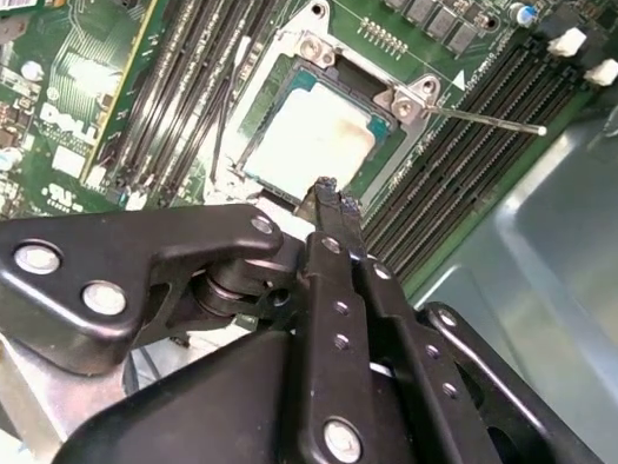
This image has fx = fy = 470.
Estimate depth: the surface at (505, 227). Give it in centimeters. Format: JSON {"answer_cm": 22.0}
Estimate depth: the surface at (290, 242). Give it in centimeters. Format: JSON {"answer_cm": 12.5}
Estimate depth: the surface at (0, 144). Give it in centimeters. Format: JSON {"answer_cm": 21.2}
Estimate depth: the surface at (248, 67). Give it in centimeters. Format: JSON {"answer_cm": 19.6}
Estimate depth: the surface at (413, 186). Give it in centimeters. Format: JSON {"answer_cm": 22.1}
Estimate depth: the surface at (165, 6). Give it in centimeters. Format: JSON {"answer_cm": 16.8}
What's the straight distance from the surface at (165, 6) over to the surface at (290, 242) in centimeters? Format: JSON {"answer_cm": 10.5}
